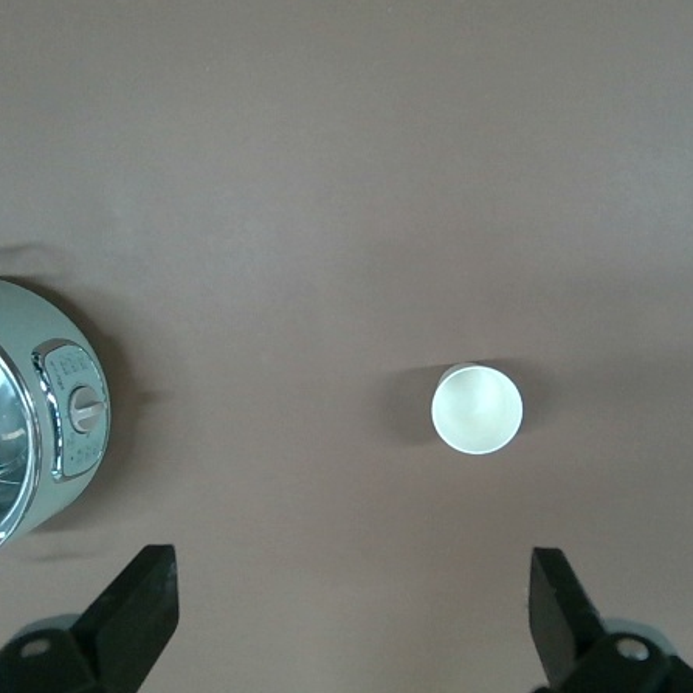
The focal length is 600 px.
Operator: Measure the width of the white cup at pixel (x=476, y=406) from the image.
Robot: ~8.5cm
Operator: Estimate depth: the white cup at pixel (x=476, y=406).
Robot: ~58.8cm
